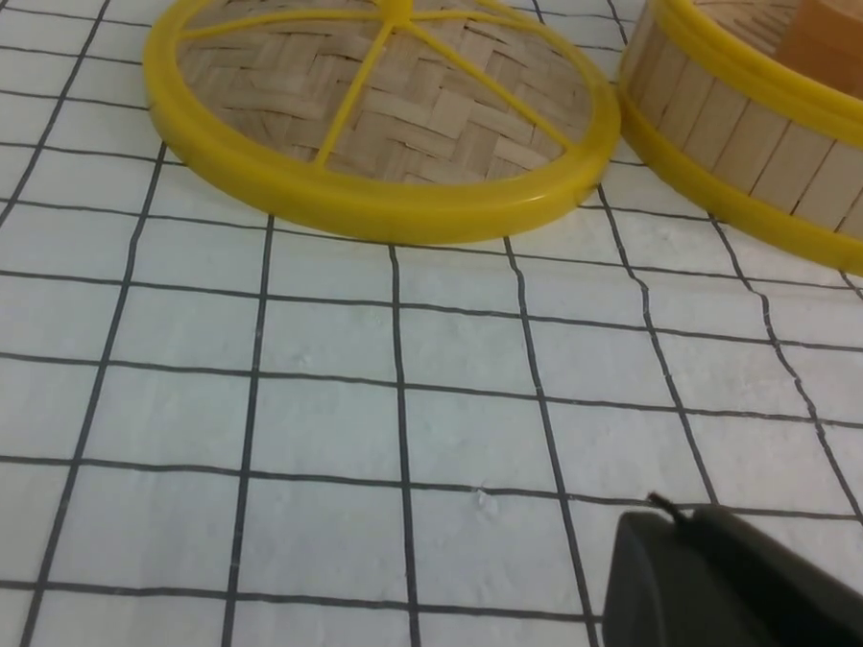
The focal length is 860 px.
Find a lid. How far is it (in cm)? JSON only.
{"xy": [383, 105], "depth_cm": 35.8}
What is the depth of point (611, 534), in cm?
25.3
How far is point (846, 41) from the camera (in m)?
0.389
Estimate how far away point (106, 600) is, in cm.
21.8
